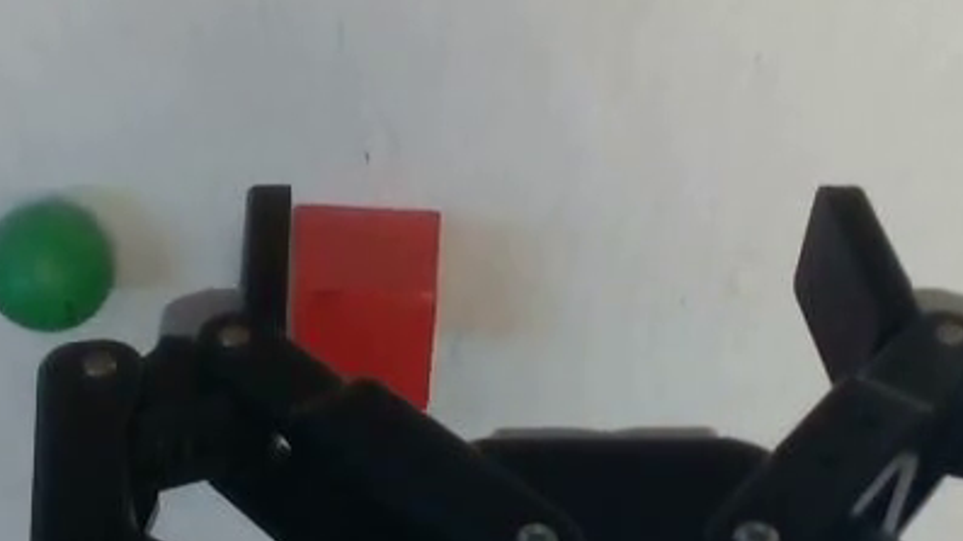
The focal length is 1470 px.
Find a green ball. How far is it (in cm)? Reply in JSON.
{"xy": [47, 260], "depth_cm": 47.6}
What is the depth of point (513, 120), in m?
0.474
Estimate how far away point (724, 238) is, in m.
0.500
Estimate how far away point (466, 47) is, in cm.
45.8
